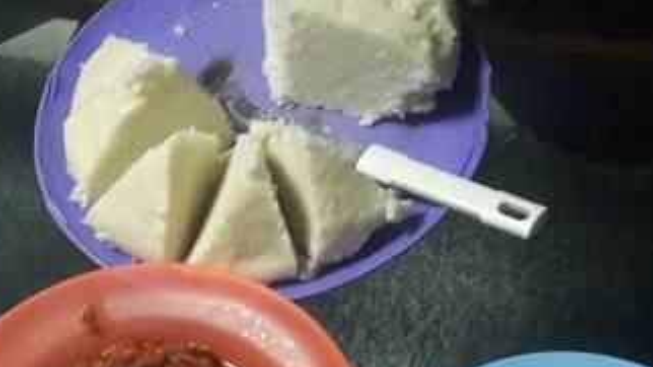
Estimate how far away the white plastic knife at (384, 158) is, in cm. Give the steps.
Edges: (198, 76), (535, 233)
Actual size across the line of sight ≈ 28.0 cm
Apparent size = √((535 − 198)² + (233 − 76)²) = 372 px
Focal length ≈ 1090 px
Distance from the camera = focal length × actual size ÷ apparent size = 1090 × 28.0 ÷ 372 = 82.0 cm
